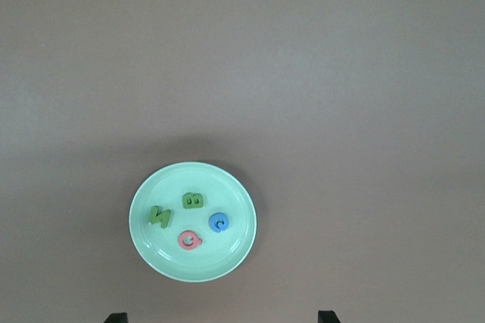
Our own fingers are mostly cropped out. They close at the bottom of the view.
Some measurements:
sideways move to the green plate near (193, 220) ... 6.8 centimeters to the left
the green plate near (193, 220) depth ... 52.3 centimeters
